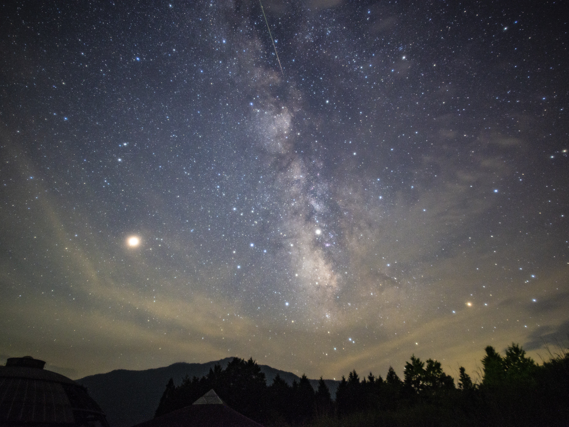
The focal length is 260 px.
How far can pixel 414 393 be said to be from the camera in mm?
38939

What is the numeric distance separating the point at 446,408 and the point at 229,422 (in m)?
9.34

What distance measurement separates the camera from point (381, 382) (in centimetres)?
4570

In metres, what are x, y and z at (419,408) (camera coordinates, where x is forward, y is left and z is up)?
(11.59, -6.12, -9.01)

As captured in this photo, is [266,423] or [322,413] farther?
[266,423]

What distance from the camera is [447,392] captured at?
11.3 metres

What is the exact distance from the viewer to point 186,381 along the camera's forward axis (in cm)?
4111

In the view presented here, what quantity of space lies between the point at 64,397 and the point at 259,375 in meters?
30.2

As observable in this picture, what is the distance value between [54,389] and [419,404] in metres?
21.6

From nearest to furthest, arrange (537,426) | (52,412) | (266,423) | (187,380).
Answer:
(537,426) < (52,412) < (266,423) < (187,380)

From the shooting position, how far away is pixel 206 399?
1385 centimetres

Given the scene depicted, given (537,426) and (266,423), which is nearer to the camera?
(537,426)

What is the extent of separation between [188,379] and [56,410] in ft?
104

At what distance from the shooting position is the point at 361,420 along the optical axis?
12761 mm

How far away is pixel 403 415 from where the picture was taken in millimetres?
11244

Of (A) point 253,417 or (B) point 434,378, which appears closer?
(A) point 253,417

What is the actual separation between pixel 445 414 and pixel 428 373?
45.5 meters

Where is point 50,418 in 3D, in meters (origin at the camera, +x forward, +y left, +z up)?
(13.93, 12.89, -11.50)

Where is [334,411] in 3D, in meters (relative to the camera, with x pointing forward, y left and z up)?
(15.06, -2.96, -11.93)

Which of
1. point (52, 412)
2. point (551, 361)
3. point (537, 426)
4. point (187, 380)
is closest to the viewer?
point (537, 426)

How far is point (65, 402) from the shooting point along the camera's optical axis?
1557 cm

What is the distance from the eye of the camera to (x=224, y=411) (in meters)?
12.7

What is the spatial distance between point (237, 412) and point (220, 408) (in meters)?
0.90
